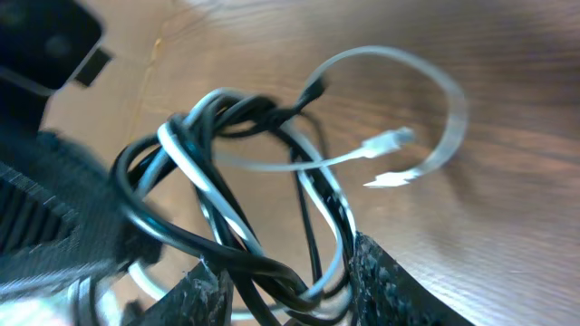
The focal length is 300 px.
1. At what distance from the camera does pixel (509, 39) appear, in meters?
Roughly 0.22 m.
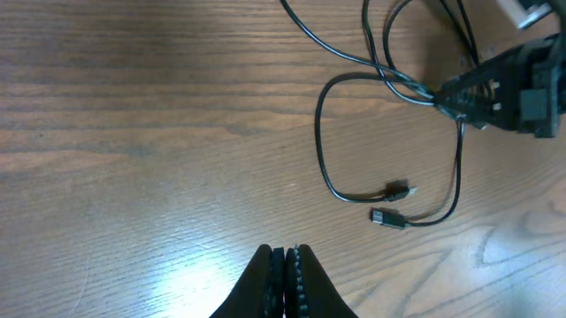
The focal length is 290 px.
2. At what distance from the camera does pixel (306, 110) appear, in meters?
Roughly 0.28 m.
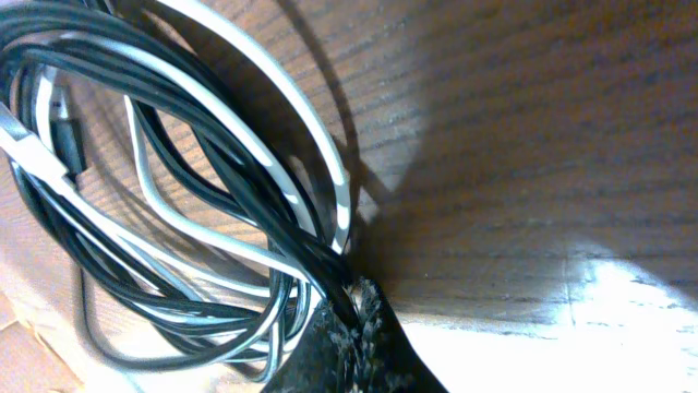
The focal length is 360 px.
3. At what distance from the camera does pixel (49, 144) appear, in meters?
Roughly 0.13 m.
